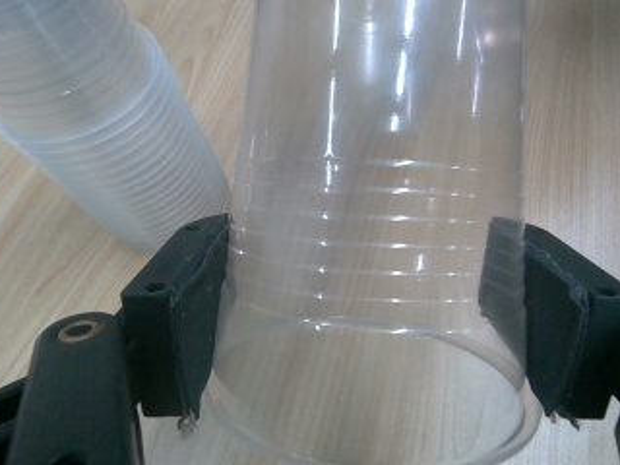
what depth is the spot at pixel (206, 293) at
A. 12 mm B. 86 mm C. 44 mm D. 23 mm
B. 86 mm
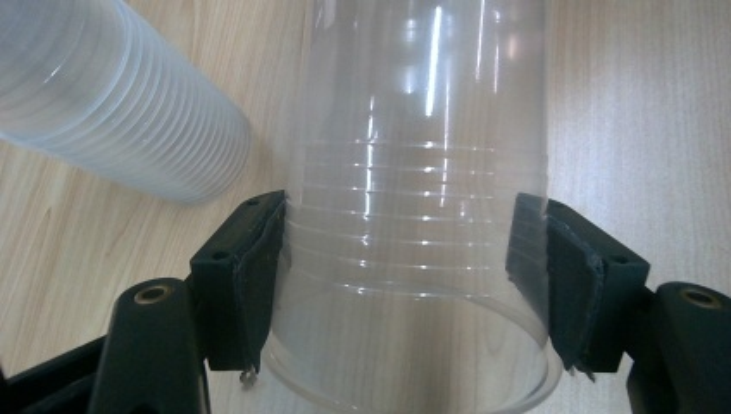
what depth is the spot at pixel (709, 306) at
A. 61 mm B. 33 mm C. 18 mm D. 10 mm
A. 61 mm
